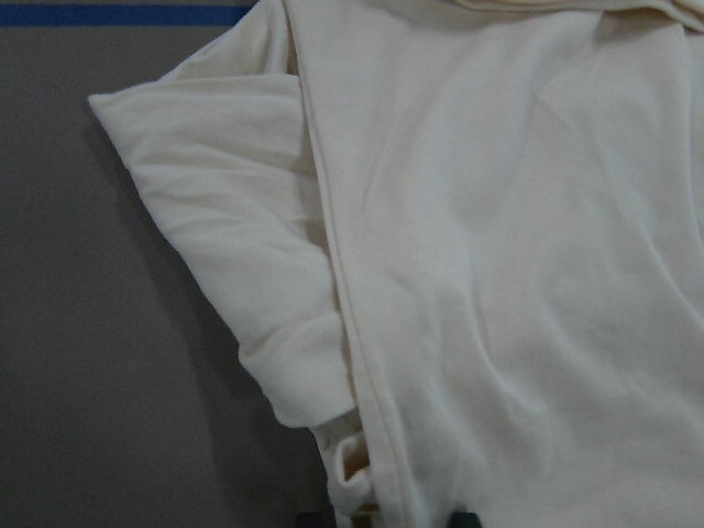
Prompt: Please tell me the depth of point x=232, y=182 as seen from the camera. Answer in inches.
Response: 6.5 inches.

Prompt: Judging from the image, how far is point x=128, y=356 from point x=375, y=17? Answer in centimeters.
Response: 16.0 centimeters.

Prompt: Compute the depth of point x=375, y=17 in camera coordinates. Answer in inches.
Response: 8.2 inches.

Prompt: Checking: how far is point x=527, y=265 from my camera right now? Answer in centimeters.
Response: 18.0 centimeters.

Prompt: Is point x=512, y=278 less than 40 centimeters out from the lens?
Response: Yes.

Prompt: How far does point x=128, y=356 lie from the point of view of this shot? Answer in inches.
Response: 6.5 inches.

